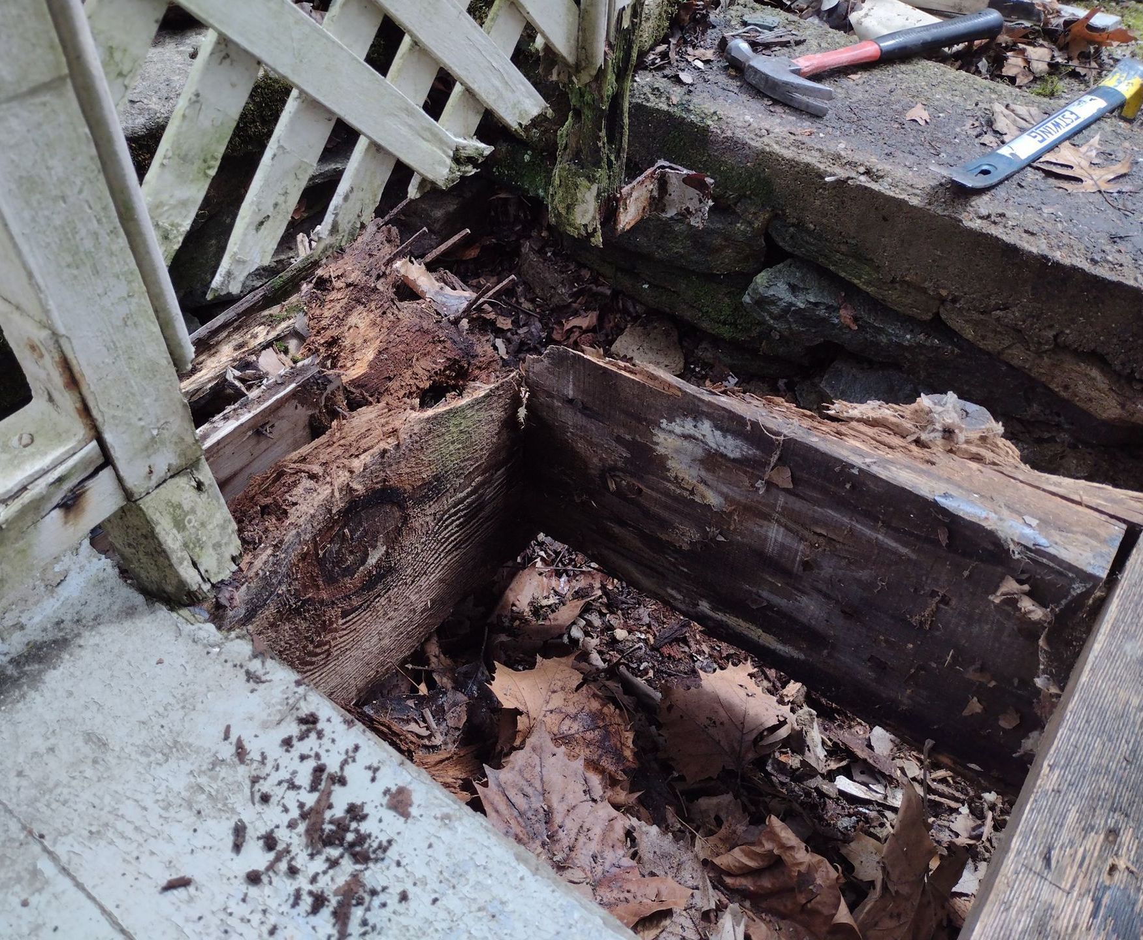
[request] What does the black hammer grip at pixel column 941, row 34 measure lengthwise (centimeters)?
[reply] 15.0 cm
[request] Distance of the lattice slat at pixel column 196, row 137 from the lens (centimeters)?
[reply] 90.6 cm
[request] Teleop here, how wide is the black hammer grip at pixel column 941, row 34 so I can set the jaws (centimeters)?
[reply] 3.1 cm
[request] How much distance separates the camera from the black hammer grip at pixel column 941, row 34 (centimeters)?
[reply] 124.7 cm
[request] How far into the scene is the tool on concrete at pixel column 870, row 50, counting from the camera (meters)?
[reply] 1.216 m
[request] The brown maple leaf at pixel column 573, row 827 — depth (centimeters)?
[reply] 66.2 cm
